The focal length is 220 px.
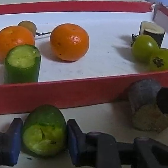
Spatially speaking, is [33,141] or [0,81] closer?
[33,141]

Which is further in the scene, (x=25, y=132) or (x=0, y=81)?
(x=0, y=81)

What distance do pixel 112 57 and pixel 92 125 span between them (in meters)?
0.115

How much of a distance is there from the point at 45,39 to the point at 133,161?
0.747ft

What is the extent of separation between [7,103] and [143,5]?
0.309 metres

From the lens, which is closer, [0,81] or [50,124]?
[50,124]

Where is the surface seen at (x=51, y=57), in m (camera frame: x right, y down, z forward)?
(-0.038, -0.030, 0.255)

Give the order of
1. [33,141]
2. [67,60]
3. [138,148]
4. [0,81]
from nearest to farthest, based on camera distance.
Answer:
[138,148] < [33,141] < [0,81] < [67,60]

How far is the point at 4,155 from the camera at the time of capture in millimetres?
98

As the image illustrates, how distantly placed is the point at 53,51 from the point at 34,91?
88 millimetres

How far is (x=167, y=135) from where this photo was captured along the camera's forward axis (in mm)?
185

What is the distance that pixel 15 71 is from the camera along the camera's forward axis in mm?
182

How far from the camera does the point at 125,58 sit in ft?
0.911

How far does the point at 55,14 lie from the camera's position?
328 millimetres

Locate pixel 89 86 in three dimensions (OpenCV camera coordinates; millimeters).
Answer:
(5, 2, 179)

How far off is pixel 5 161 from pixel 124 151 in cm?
5.7

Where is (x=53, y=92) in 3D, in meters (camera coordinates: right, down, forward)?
(-0.024, 0.006, 0.172)

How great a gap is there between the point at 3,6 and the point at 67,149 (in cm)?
23.8

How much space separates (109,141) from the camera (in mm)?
100

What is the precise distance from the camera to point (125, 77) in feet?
0.603

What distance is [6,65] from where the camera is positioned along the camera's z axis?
184mm

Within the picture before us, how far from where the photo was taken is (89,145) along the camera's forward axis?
0.356ft

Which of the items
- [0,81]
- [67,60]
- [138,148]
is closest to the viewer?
[138,148]
